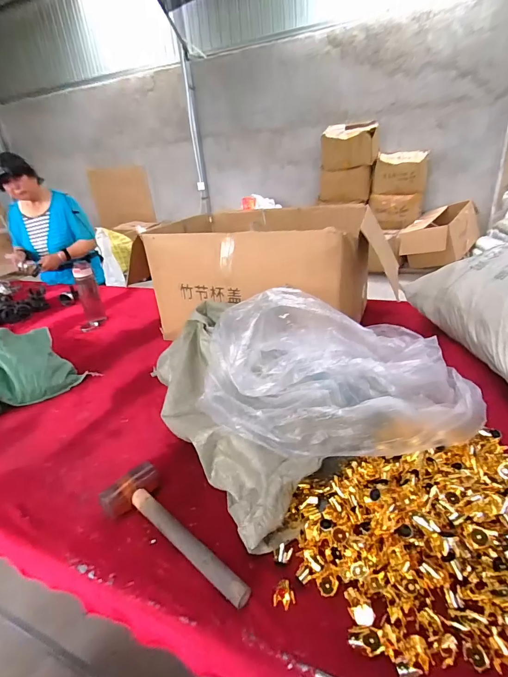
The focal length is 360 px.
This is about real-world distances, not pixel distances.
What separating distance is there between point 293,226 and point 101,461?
39.34 inches

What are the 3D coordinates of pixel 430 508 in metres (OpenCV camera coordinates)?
(0.266, 0.257, 0.549)

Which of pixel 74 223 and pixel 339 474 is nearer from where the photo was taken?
pixel 339 474

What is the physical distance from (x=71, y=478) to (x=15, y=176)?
1875mm

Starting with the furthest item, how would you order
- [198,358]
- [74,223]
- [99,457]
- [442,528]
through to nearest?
[74,223] > [198,358] > [99,457] > [442,528]

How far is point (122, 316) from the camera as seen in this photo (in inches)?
62.33

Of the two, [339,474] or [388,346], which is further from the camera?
[388,346]

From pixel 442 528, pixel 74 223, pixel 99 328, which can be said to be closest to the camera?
pixel 442 528

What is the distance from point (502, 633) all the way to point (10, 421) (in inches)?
42.09

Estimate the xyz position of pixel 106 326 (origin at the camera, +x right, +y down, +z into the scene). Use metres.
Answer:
(-0.605, -0.048, 1.491)

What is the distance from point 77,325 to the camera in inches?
59.24

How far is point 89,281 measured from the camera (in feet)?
4.921

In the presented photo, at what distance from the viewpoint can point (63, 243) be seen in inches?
82.43

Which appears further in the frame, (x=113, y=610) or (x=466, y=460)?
(x=466, y=460)

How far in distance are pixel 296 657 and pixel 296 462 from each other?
0.776 feet

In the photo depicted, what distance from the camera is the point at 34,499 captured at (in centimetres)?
66.9

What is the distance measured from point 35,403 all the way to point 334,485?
84.9 cm

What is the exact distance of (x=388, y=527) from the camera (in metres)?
0.525

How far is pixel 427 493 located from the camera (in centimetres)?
57.3

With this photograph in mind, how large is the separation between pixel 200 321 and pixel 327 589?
642mm

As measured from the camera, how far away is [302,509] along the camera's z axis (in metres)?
0.601

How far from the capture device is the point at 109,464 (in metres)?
0.734

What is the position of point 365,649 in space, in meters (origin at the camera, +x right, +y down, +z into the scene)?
(0.133, 0.369, 0.432)
